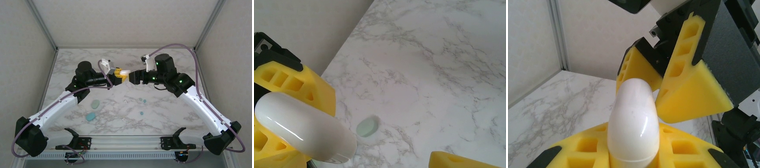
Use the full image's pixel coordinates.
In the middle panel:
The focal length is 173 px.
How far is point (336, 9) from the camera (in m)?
0.727
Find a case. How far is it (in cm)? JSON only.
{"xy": [305, 128], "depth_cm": 8.1}
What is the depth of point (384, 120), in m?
0.468
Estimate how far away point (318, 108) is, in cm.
10.7
